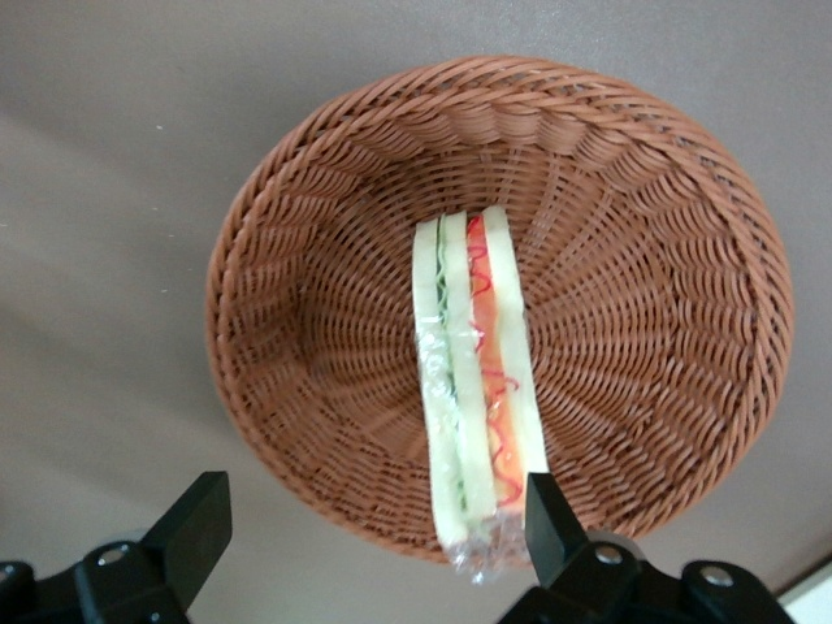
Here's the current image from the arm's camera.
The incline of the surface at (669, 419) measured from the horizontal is 62 degrees.
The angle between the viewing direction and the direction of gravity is 26 degrees.
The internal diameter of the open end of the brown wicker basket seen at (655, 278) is 0.266 meters.
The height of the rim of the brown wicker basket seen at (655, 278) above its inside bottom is 0.044 meters.
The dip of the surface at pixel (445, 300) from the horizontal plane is 43 degrees.
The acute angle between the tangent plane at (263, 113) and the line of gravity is 90 degrees.
